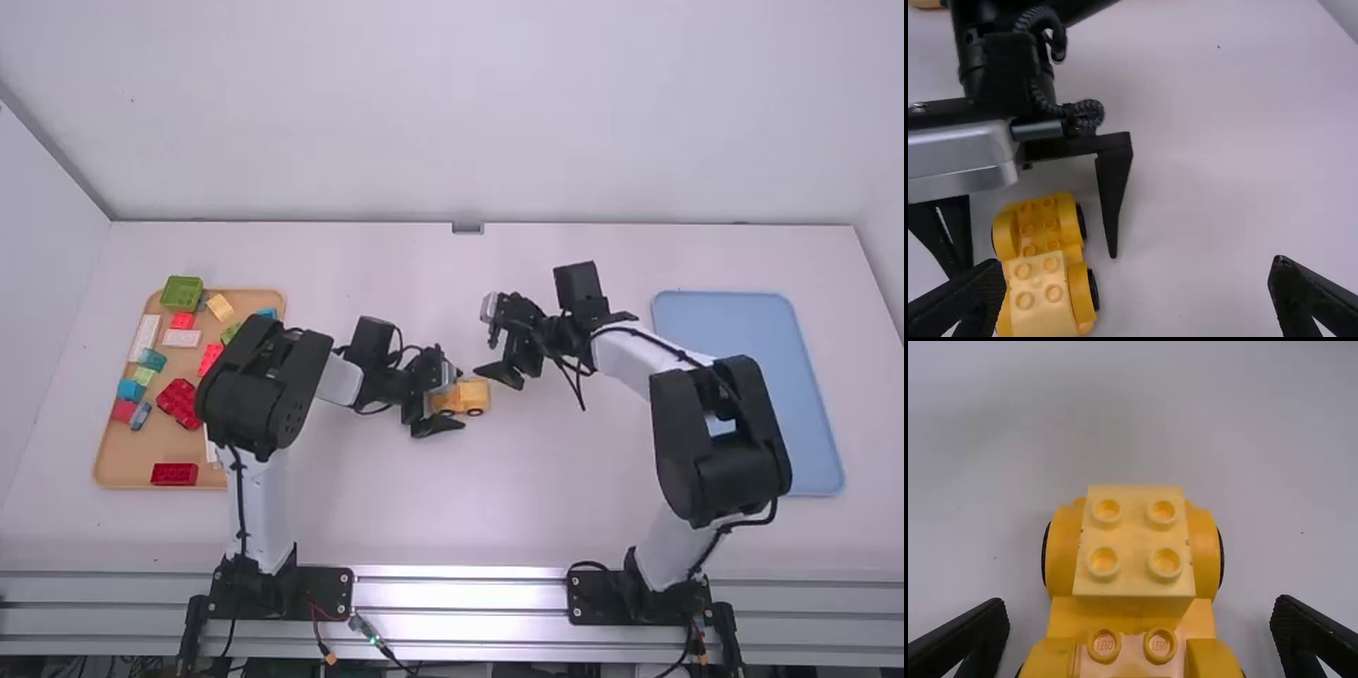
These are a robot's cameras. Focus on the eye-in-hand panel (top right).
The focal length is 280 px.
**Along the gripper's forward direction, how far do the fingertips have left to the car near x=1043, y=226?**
8.4 centimeters

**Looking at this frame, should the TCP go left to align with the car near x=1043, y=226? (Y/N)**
Y

